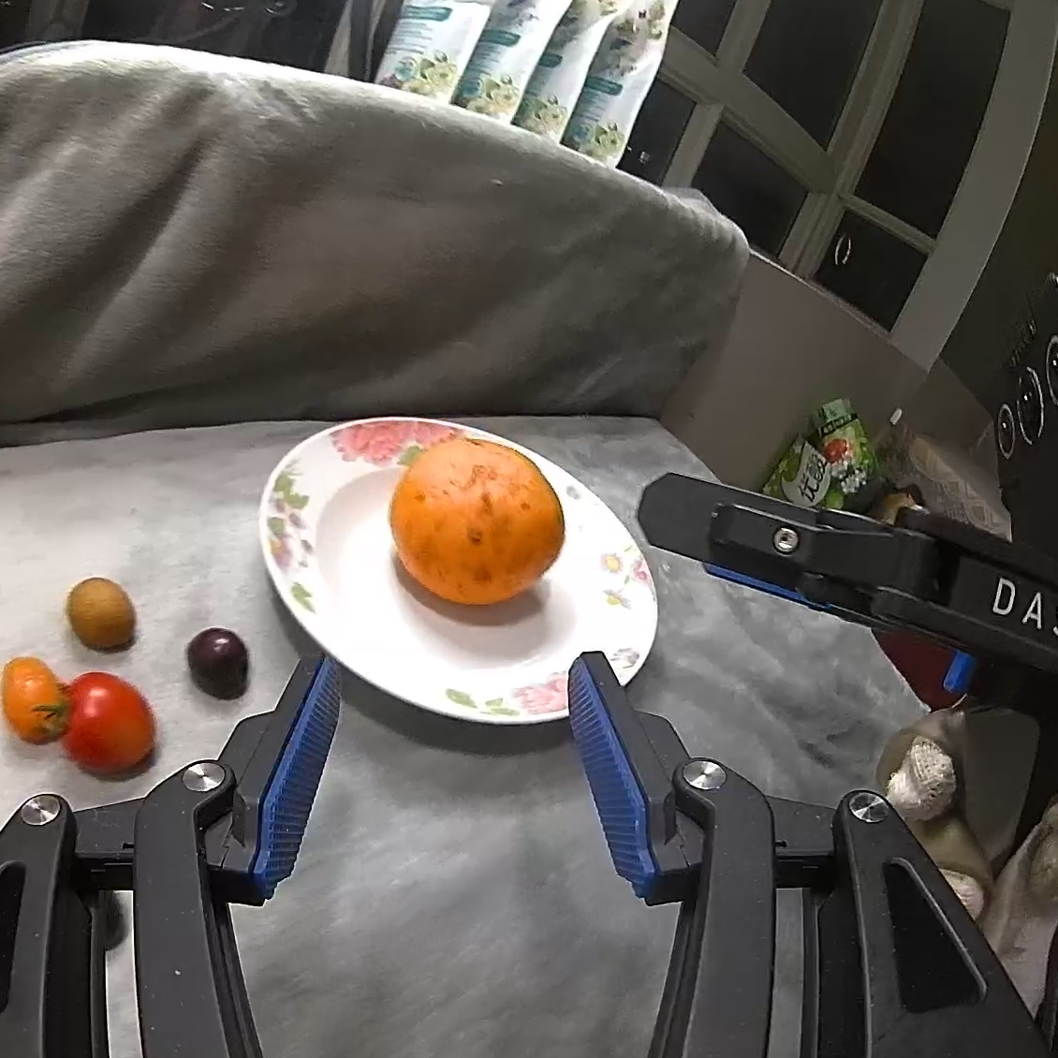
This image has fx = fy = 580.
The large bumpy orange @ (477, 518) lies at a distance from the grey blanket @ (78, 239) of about 21.3 cm.
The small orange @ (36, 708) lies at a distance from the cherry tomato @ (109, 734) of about 2.9 cm.
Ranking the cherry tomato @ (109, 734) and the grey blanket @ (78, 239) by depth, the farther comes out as the grey blanket.
